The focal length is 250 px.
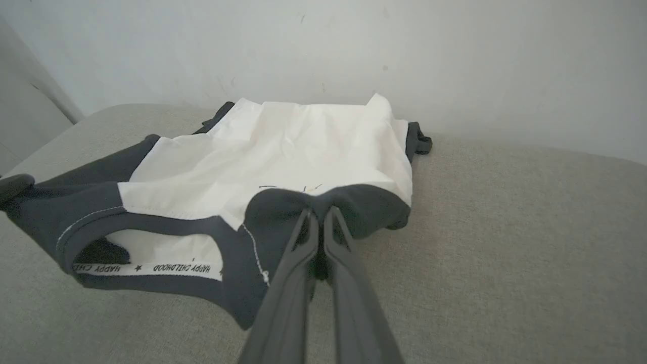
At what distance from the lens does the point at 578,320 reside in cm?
18.4

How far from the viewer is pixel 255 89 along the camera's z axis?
592 mm

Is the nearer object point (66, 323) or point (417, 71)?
point (66, 323)

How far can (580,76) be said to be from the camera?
368 millimetres

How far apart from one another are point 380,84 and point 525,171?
0.956 feet

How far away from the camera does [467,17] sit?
36.7 cm

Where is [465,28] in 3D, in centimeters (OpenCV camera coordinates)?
(22.4, -23.7, 37.8)

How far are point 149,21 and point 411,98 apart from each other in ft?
1.98

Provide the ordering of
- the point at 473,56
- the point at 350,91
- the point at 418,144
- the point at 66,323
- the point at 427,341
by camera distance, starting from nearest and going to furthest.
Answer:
the point at 427,341, the point at 66,323, the point at 418,144, the point at 473,56, the point at 350,91

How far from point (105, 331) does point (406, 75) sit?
53.9 cm

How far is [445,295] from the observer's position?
0.20 metres

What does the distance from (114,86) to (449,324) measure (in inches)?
39.90

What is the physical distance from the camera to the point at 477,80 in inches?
16.73

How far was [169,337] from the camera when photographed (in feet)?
0.65

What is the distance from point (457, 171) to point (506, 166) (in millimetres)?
67

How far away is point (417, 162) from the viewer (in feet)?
1.05

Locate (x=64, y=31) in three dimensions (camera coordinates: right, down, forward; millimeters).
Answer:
(-711, -415, 641)

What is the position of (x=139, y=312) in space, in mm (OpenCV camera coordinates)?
(-162, 117, 215)

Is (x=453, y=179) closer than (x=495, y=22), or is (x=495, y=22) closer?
(x=453, y=179)

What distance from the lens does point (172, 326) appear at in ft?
0.67

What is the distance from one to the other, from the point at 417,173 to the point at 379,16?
0.923 feet

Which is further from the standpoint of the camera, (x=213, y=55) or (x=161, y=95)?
(x=161, y=95)

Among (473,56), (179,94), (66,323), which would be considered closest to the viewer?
(66,323)
